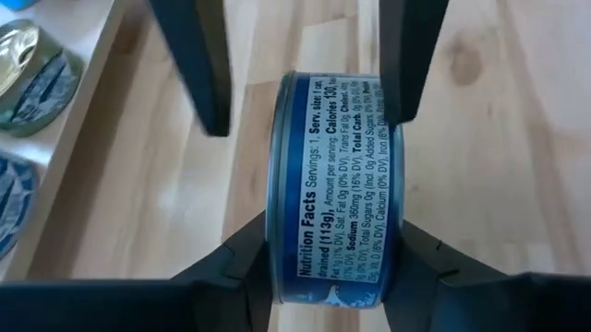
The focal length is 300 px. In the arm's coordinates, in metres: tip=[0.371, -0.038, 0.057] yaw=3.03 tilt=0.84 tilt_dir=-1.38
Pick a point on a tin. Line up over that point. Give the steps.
Tin: pixel (332, 193)
Spot straight below the gripper: (325, 220)
Gap right in the image ≈ 0.012 m
Gap up in the image ≈ -0.005 m (measured parallel to the ground, though from here the point appears above the landing spot)
Image right, in the arm's axes = (cos(yaw), sin(yaw)) = (cos(3.03), sin(3.03)) = (-0.994, 0.111)
Image up, in the arm's axes = (-sin(yaw), cos(yaw)) = (-0.111, -0.994)
Move = gap right * image right + gap up * image up = 0.012 * (-0.994, 0.111) + (-0.005) * (-0.111, -0.994) = (-0.011, 0.006) m
New position = tip + move = (0.371, -0.038) + (-0.011, 0.006) = (0.360, -0.032) m
Length of the move = sqrt((-0.011)^2 + 0.006^2) = 0.013 m
Lined up before the move (within 0.02 m)? 0.013 < 0.02, so yes
